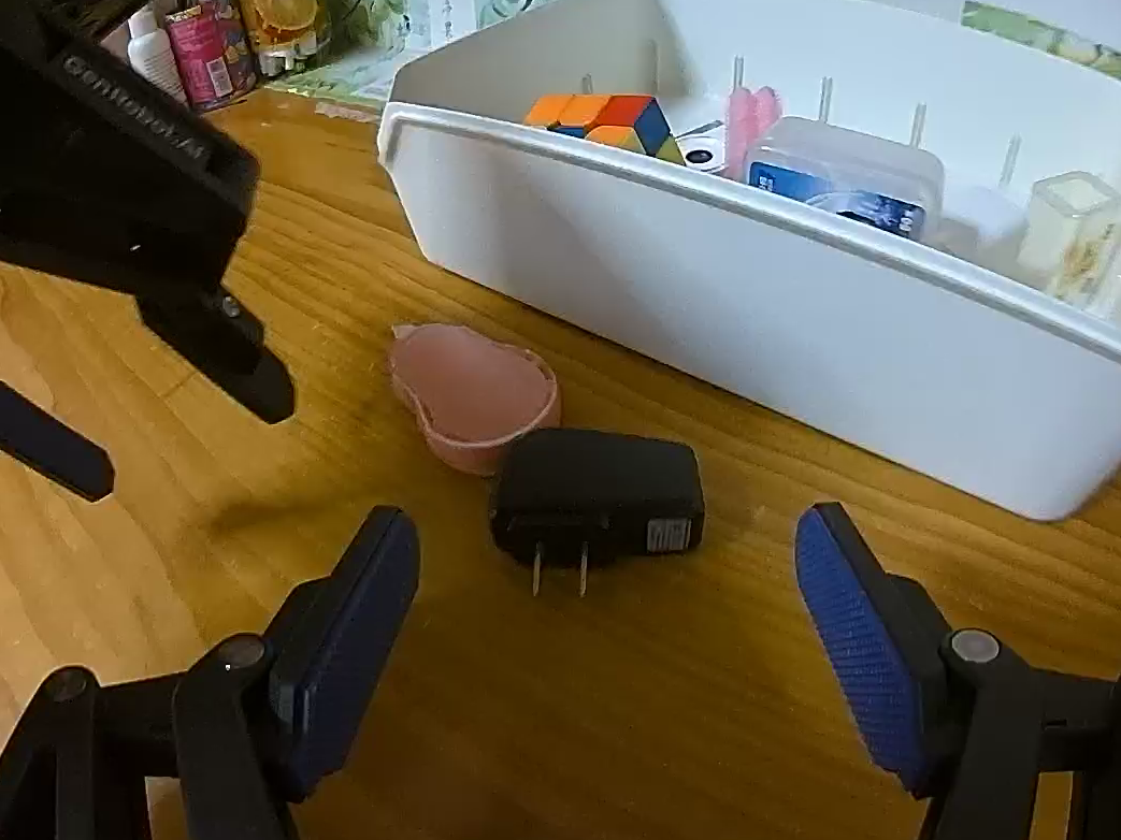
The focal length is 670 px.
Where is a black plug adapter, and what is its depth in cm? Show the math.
Pixel: (585, 501)
Endpoints: (491, 511), (704, 511)
Size in the image = 704 - 491 = 213 px
True size ≈ 5.8 cm
Distance from the camera = focal length · true size / size in the image = 670 · 5.8 / 213 = 18.2 cm
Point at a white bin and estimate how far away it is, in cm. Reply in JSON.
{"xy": [895, 345], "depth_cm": 17.0}
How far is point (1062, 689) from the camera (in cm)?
6.5
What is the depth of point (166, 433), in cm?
22.6
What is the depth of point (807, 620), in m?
0.17
